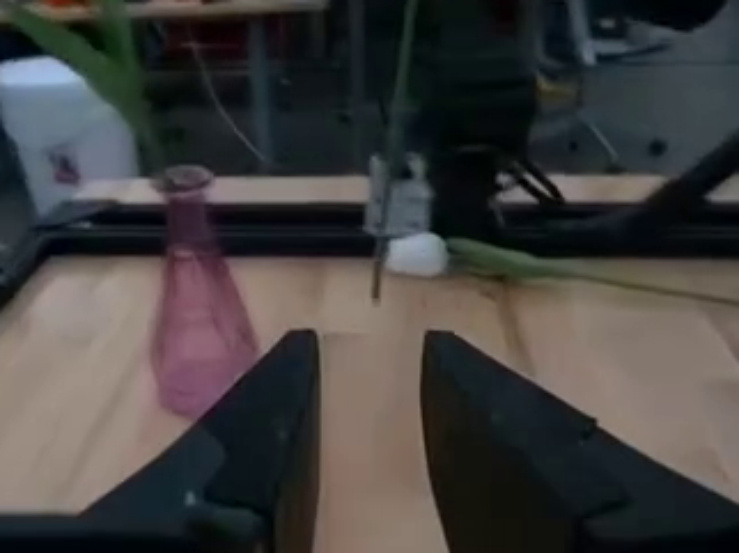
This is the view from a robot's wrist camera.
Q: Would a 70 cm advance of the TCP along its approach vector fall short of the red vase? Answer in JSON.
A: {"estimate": false}
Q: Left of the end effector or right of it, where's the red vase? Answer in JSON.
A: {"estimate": "left"}
